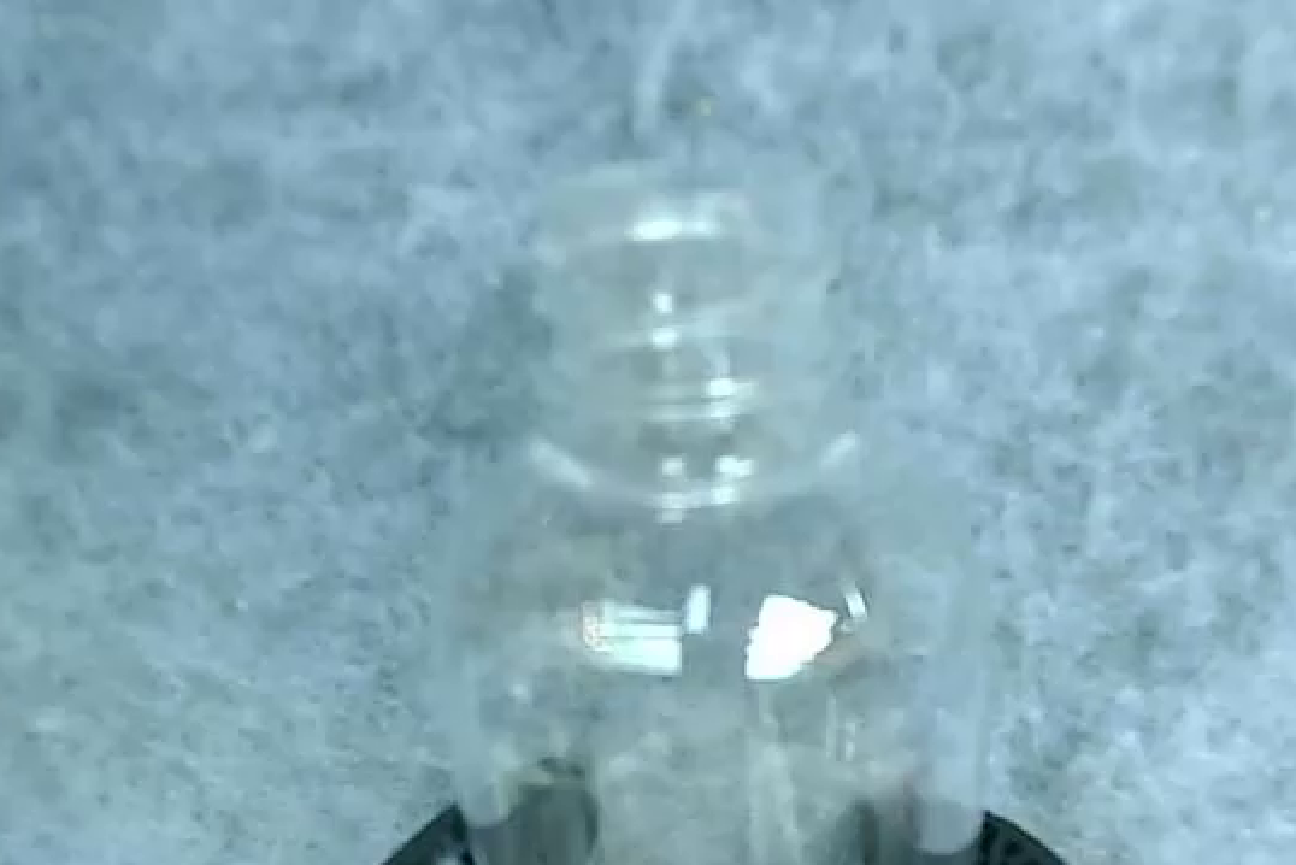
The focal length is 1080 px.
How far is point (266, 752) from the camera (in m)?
0.116
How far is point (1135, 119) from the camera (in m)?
0.083
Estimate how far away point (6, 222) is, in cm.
9.1
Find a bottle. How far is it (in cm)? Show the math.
Pixel: (716, 675)
Edge pixels: (442, 660), (988, 660)
Span in pixels = 988 - 442 = 546 px
Real span: about 5.3 cm
Distance from the camera = focal length * real span / span in pixels = 1080 * 5.3 / 546 = 10.5 cm
